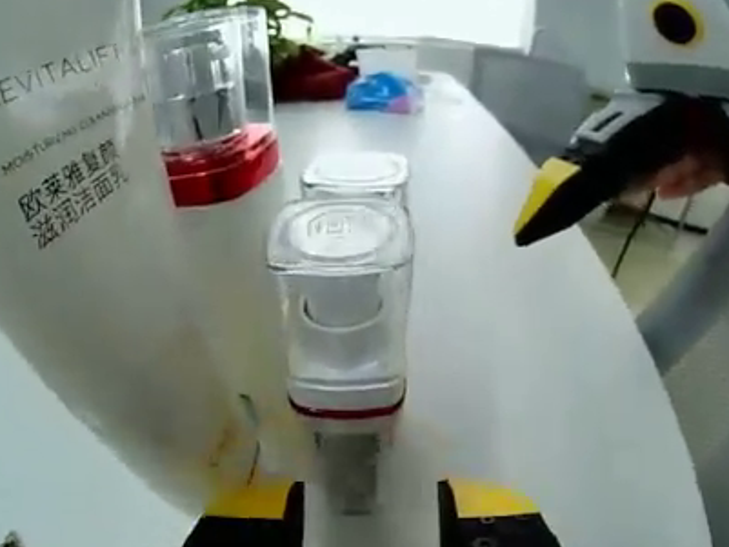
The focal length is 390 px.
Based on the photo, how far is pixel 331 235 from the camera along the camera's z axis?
0.232 ft

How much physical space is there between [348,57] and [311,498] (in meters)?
1.28

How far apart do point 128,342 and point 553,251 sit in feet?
1.03

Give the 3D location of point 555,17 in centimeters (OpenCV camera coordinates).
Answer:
(104.0, -145.5, 159.0)

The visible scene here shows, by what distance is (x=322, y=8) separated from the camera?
5.918 ft

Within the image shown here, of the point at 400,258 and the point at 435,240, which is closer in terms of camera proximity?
the point at 400,258

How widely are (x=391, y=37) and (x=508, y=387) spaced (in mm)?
2211

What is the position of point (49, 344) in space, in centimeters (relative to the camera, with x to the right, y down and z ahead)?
(-5.0, 0.9, 4.5)

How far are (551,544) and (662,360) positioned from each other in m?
0.22

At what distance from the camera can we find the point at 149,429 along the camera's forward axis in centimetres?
6.8

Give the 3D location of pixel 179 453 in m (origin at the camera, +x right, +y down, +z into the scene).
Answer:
(-0.045, 0.043, 0.078)

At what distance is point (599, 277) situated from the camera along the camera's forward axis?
0.889ft

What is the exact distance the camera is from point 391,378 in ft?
0.27

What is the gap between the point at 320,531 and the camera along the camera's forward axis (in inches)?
4.98

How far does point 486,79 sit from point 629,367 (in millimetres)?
1390

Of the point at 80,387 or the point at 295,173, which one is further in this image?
the point at 295,173

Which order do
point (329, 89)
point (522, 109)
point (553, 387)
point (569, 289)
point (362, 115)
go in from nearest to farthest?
point (553, 387), point (569, 289), point (362, 115), point (329, 89), point (522, 109)

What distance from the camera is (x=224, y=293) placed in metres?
0.10

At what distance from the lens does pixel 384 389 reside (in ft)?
0.26

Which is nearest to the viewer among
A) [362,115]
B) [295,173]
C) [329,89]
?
[295,173]

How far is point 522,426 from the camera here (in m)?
0.17

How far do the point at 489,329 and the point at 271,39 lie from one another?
2.845ft

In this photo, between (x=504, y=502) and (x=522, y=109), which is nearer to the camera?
(x=504, y=502)
